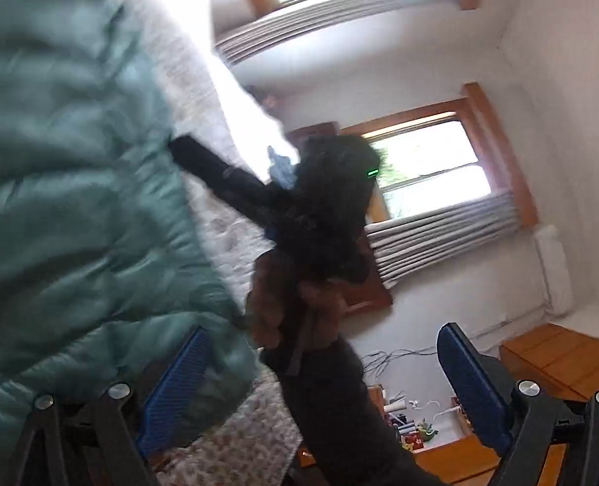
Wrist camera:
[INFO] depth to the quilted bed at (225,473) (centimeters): 26
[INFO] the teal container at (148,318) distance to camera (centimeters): Not in the image
